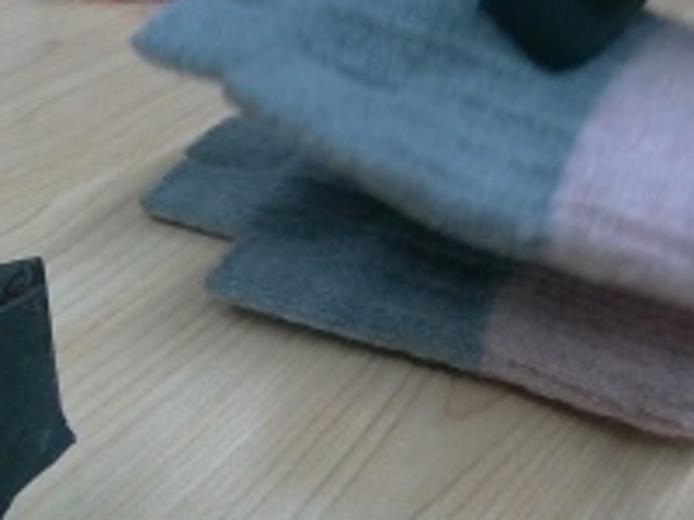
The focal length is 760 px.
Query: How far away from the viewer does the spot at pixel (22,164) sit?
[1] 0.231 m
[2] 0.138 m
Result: 1
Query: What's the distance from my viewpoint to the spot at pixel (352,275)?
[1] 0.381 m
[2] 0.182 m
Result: 2
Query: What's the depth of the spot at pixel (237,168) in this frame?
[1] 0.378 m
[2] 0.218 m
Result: 2
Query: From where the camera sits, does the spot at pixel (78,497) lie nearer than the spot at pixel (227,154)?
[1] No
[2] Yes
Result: 2
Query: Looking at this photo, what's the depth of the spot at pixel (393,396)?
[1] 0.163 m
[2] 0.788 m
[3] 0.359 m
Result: 1
